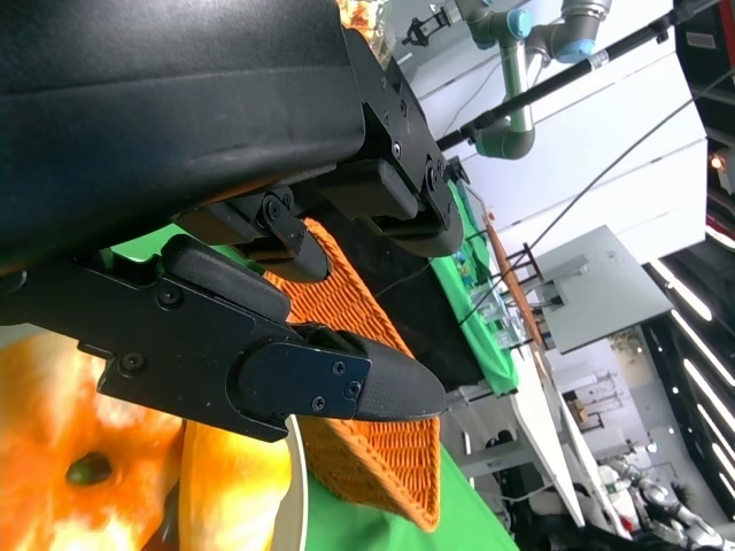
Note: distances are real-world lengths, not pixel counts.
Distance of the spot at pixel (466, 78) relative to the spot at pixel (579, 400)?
~452 centimeters
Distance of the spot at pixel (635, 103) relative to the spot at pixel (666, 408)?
~416 centimeters
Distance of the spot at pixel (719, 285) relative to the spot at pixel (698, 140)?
~365 centimeters
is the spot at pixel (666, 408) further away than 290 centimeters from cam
Yes.
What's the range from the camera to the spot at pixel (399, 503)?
Roughly 40 centimeters from the viewpoint.
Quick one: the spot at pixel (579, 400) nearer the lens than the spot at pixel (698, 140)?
No.
